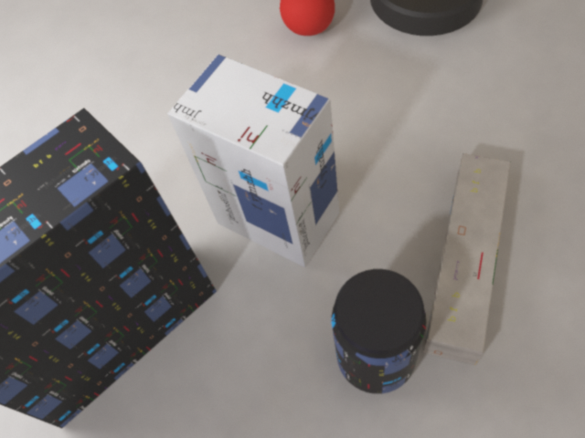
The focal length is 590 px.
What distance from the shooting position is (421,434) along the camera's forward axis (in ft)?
1.573

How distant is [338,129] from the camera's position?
63.7 centimetres

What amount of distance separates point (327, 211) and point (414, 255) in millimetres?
93

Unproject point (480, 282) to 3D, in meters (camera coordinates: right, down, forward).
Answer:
(0.159, 0.054, 0.497)

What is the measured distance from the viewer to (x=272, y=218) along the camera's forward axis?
504 millimetres

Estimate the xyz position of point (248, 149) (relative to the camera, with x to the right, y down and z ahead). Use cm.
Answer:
(-3.1, -4.9, 42.2)

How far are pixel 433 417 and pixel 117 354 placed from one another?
0.267m

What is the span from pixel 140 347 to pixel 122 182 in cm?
20.2

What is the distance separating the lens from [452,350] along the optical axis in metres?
0.484

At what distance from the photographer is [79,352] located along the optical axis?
0.459 m

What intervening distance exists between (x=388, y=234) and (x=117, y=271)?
0.259 metres

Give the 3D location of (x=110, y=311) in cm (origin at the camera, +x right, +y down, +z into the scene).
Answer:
(-13.6, 7.0, 45.4)

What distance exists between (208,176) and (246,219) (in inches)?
2.31

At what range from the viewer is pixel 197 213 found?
1.984ft

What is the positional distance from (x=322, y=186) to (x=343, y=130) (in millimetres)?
149

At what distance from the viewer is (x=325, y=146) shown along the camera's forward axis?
0.471 m

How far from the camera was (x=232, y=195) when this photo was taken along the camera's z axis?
511mm

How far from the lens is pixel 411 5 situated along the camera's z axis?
2.189 feet
